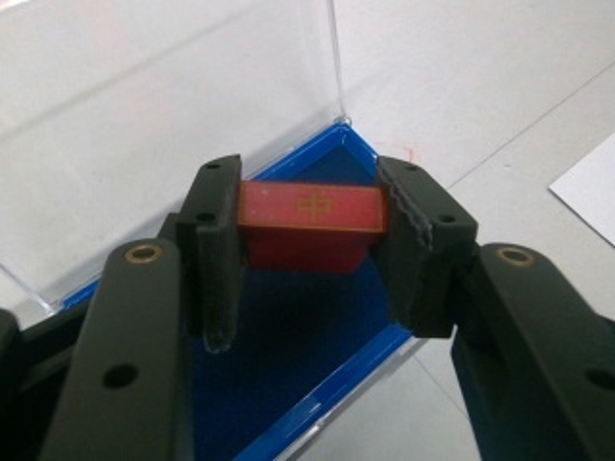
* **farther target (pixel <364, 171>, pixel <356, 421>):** pixel <364, 171>
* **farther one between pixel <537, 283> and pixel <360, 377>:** pixel <360, 377>
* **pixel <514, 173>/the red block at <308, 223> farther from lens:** pixel <514, 173>
